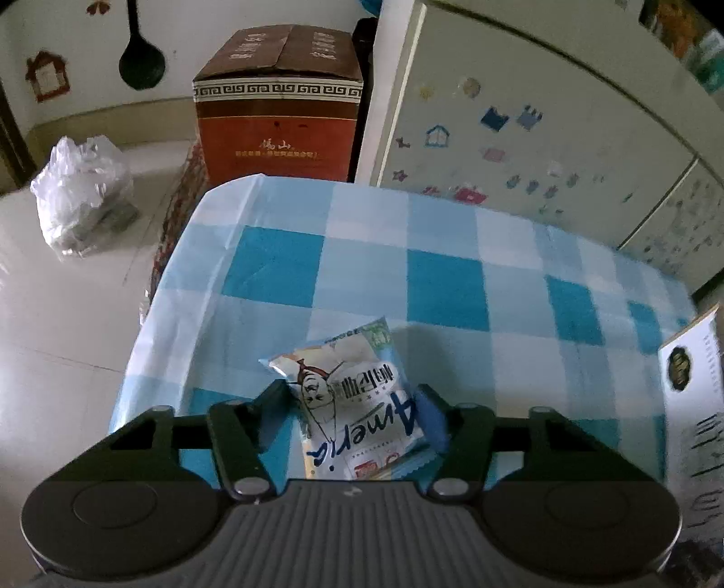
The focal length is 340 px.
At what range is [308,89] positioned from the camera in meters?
0.331

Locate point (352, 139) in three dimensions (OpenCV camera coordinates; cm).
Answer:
(0.1, -22.3, 39.7)

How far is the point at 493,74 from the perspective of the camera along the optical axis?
15.6 centimetres

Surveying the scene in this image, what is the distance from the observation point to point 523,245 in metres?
0.238

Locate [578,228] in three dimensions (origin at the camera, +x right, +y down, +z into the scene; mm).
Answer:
(213, -78, 257)

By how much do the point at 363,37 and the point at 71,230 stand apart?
0.636m

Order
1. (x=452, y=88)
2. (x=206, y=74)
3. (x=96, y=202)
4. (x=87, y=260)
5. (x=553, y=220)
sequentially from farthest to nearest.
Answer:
1. (x=87, y=260)
2. (x=96, y=202)
3. (x=206, y=74)
4. (x=553, y=220)
5. (x=452, y=88)

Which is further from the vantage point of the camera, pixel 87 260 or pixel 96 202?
pixel 87 260

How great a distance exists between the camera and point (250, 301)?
18.7 cm

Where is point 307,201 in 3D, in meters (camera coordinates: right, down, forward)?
(-0.032, -0.078, 0.230)

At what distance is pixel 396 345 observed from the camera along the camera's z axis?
18.6 cm

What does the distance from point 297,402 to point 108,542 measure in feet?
0.337

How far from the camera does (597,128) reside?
0.169 metres

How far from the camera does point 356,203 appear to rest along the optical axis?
9.22 inches

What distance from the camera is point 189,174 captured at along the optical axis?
581 mm

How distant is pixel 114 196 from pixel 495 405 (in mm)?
670

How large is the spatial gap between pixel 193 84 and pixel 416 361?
395 mm

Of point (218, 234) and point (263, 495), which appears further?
point (218, 234)

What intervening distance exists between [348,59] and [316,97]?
92 millimetres

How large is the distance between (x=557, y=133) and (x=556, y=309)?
0.426ft

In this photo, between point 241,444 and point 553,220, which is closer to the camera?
point 241,444

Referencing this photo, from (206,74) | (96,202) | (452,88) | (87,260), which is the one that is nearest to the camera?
(452,88)

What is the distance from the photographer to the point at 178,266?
193 millimetres
